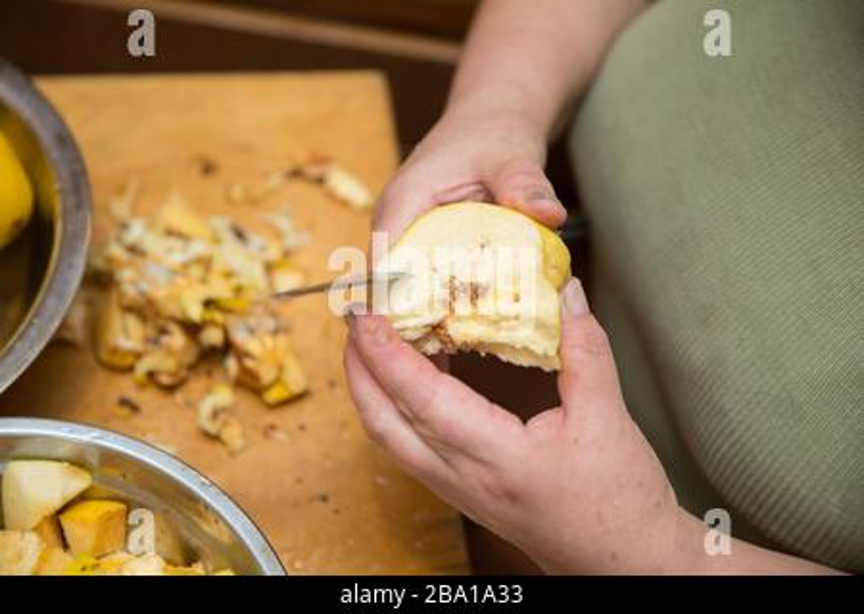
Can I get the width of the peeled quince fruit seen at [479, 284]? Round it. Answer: 8 centimetres
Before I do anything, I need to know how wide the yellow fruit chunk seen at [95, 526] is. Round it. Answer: 3 centimetres
